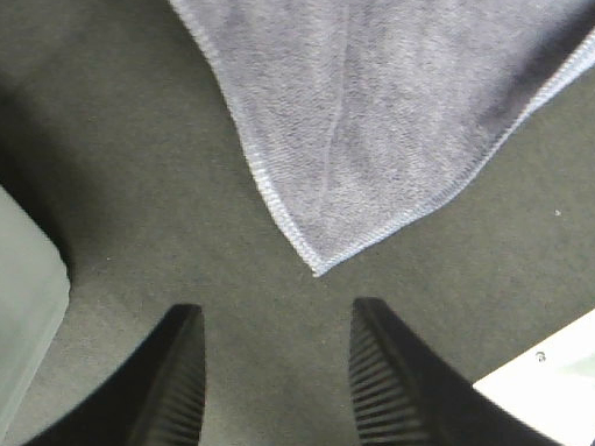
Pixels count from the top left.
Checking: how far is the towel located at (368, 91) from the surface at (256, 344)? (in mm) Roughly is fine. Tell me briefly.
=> Around 142 millimeters, point to point.
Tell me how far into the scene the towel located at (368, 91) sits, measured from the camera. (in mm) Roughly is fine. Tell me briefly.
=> 234 millimeters.
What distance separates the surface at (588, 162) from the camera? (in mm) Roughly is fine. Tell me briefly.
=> That's 249 millimeters.
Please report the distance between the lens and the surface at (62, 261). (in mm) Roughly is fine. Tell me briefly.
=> Its depth is about 279 millimeters.
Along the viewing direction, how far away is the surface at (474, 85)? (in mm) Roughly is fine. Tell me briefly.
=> 232 millimeters from the camera.
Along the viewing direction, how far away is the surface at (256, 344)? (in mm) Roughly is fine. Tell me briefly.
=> It's 299 millimeters away.
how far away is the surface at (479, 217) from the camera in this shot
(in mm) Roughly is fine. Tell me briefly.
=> Close to 262 millimeters.
